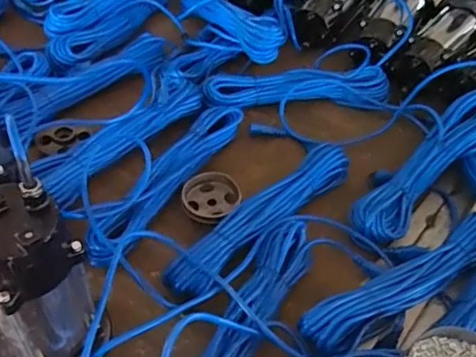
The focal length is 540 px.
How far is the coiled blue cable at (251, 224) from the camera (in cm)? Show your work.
Endpoints: (170, 290), (343, 151)
Actual size ≈ 31.9 cm
Apparent size = √((343 - 170)² + (290 - 151)²) = 222 px
Depth = focal length × actual size / apparent size = 540 × 31.9 / 222 = 77.6 cm
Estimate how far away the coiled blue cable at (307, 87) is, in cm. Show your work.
Endpoints: (203, 88), (388, 85)
Actual size ≈ 33.7 cm
Apparent size = √((388 - 203)² + (88 - 85)²) = 185 px
Depth = focal length × actual size / apparent size = 540 × 33.7 / 185 = 98.4 cm
